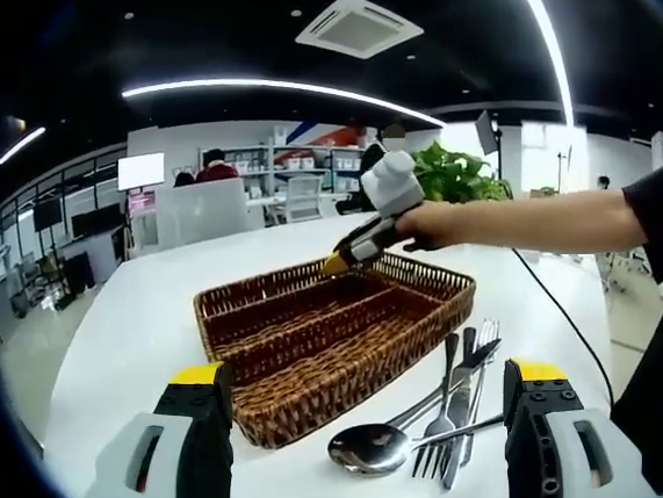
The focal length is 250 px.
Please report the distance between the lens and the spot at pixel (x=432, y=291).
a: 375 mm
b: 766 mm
a: 375 mm
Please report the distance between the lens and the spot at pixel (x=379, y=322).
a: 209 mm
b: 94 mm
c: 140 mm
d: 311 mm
d: 311 mm
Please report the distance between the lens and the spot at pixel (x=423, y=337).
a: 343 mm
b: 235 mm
b: 235 mm
